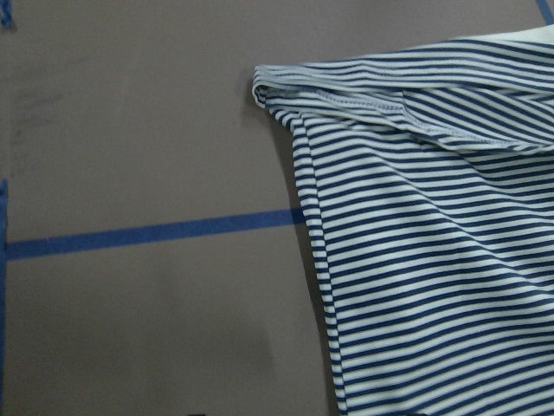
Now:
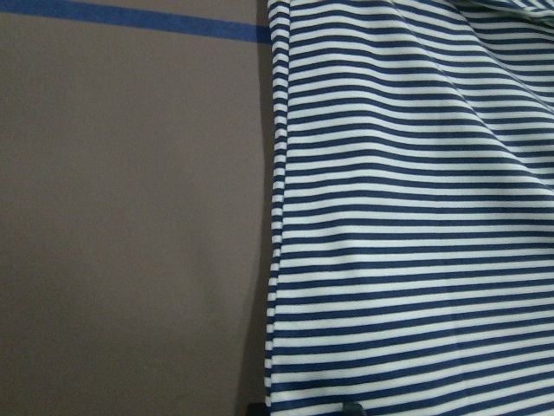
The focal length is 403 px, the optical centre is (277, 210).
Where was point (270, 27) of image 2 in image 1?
[302, 208]
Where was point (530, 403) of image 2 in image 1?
out of view
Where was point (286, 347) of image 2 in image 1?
out of view
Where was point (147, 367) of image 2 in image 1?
out of view
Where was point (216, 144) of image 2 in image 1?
[278, 326]
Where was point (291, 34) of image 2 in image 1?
[320, 210]
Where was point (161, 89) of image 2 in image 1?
[225, 288]
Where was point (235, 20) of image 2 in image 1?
[272, 208]
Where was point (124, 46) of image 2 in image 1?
[189, 256]
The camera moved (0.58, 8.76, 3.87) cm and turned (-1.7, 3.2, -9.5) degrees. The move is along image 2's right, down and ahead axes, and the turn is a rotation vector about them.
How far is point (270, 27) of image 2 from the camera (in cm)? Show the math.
In image 1: (302, 208)
Lens distortion: small
Corrected for the turn = (302, 208) rotated by (1.7, -3.2, 9.5) degrees = (281, 198)
Disparity in y = 198 - 27 = 171 px
Pixels from centre = 198 - 210 = -12 px
Depth = (focal length * move down - pixels from centre * move ahead) / disparity = (403 * 8.76 - (-12) * 3.87) / 171 = (3530.28 - (-46.44)) / 171 = 3576.72 / 171 = 20.9 cm
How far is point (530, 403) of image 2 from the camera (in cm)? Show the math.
In image 1: out of view, so can't triangulate
Depth by eye ≈ 19.3 cm
